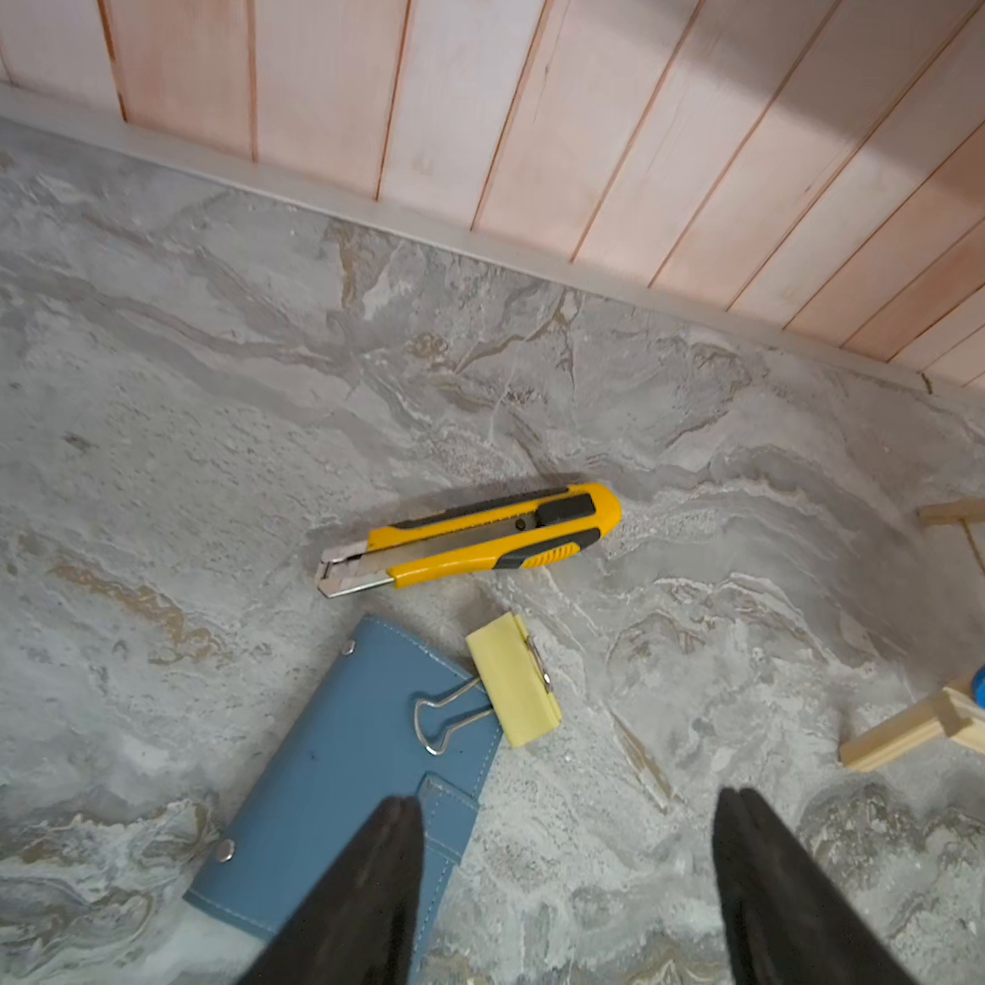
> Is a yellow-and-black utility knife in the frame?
Yes
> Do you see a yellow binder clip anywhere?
Yes
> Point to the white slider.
White slider not found
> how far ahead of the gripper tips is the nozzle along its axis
Nozzle not visible
